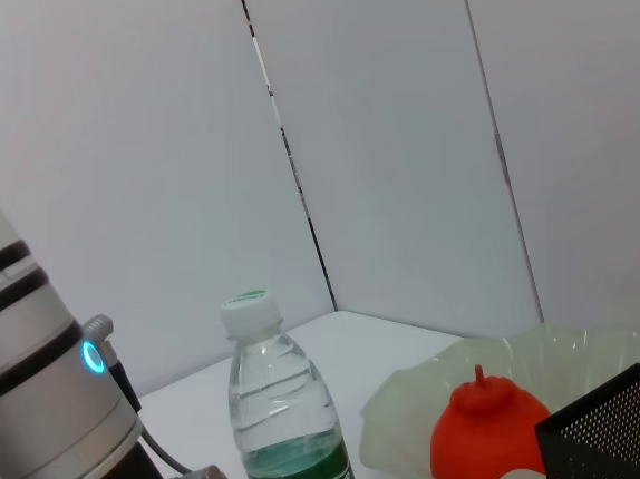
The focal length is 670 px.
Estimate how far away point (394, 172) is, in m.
0.734
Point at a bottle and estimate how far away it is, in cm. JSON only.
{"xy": [285, 416], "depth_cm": 37.8}
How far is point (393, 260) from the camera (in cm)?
80.0
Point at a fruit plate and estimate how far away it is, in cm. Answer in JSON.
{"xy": [407, 403], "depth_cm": 50.6}
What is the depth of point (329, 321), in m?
0.926
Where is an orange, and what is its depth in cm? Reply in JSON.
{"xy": [486, 431], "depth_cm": 41.8}
